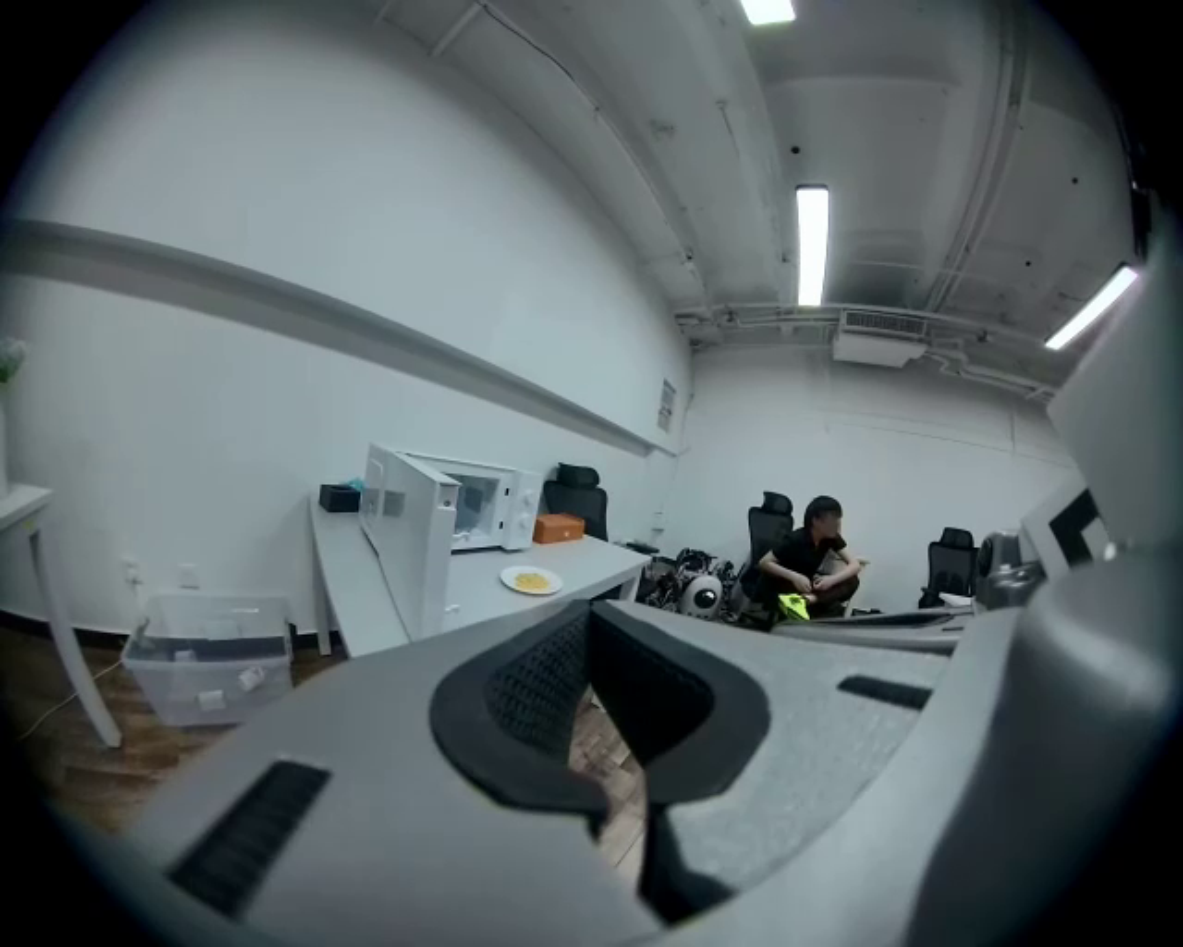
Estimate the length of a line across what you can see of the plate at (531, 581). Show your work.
Actual span ≈ 14.8 cm
Opposite edges: (501, 581), (561, 581)
Apparent span = 561 − 501 = 60 px
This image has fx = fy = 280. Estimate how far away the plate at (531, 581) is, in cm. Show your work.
Distance from the camera = focal length × actual span / apparent span = 280 × 14.8 / 60 = 69.1 cm
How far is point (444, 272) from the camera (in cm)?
101.5
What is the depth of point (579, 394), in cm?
187.7
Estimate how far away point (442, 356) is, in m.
1.235
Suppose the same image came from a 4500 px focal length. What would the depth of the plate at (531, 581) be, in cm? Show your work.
Distance from the camera = focal length × actual span / apparent span = 4500 × 14.8 / 60 = 1110.0 cm
